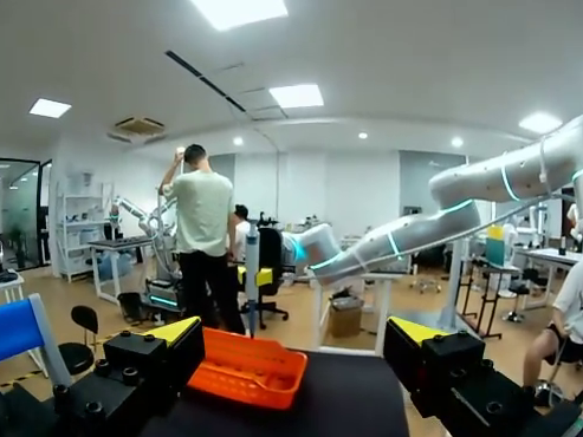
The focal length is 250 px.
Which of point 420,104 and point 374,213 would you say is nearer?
point 420,104

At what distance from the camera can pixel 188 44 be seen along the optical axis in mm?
1685

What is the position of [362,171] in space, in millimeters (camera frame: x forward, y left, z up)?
(5096, -1493, 992)

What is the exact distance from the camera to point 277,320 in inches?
98.10

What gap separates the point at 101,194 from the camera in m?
3.832

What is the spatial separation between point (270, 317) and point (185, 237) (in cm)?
137.6

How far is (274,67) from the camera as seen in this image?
227.8cm

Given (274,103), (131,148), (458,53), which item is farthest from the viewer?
(131,148)

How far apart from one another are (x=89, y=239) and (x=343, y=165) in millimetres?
5253

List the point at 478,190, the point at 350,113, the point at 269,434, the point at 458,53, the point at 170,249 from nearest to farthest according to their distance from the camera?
1. the point at 269,434
2. the point at 478,190
3. the point at 458,53
4. the point at 170,249
5. the point at 350,113

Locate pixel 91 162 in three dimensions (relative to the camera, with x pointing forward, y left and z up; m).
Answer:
(3.612, 3.833, 1.129)

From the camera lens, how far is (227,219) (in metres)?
1.926

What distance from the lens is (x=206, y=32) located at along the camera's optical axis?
1563 mm

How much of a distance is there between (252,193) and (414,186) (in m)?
3.599

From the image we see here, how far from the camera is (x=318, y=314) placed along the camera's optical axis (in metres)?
1.780

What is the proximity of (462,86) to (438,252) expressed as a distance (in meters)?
2.435

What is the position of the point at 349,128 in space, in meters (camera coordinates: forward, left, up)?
(3.885, -0.952, 1.498)

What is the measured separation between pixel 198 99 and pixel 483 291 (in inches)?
197.60

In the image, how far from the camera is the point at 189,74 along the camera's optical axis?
2.226 m

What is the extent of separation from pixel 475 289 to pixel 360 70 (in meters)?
3.552

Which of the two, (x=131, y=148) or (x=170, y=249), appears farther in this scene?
(x=131, y=148)

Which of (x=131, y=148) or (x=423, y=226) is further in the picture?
(x=131, y=148)

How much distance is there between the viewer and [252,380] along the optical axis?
1.263ft
